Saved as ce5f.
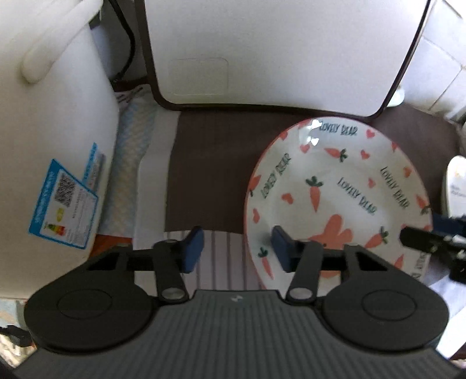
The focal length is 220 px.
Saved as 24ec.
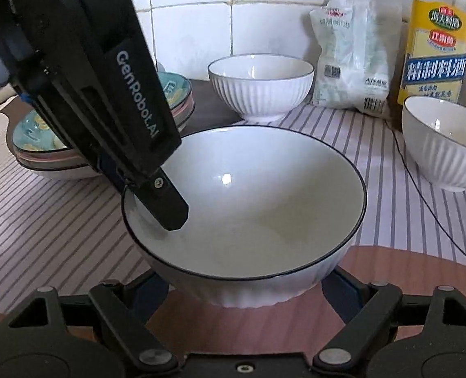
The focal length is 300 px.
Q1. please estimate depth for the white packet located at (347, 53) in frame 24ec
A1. 31.4 cm

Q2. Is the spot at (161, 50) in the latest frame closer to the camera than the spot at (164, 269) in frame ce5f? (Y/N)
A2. N

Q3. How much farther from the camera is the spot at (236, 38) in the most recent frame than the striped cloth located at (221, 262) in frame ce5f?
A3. 25.5 cm

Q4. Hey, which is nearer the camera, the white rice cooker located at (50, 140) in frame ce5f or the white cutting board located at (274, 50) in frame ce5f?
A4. the white rice cooker

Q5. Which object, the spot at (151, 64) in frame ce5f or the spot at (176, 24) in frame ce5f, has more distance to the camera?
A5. the spot at (151, 64) in frame ce5f

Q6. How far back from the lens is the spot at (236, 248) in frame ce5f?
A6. 15.7 cm

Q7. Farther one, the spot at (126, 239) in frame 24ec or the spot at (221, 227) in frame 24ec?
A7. the spot at (126, 239) in frame 24ec

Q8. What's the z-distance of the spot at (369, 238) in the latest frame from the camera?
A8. 18.6 cm

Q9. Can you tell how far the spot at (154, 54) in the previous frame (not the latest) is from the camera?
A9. 15.8 cm

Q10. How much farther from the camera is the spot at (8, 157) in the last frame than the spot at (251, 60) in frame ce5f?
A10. 13.9 cm

